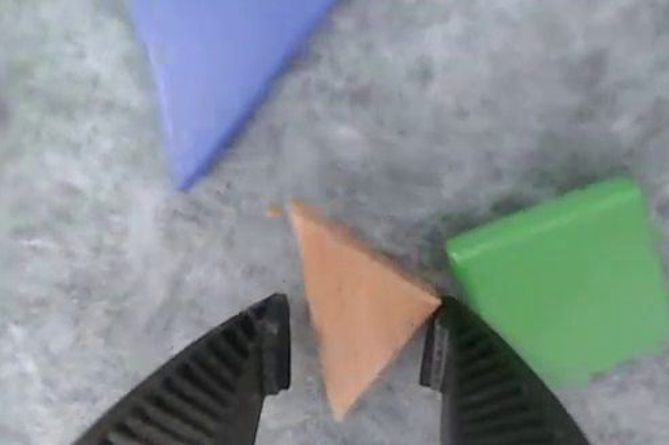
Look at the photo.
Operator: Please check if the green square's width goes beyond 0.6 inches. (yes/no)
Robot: yes
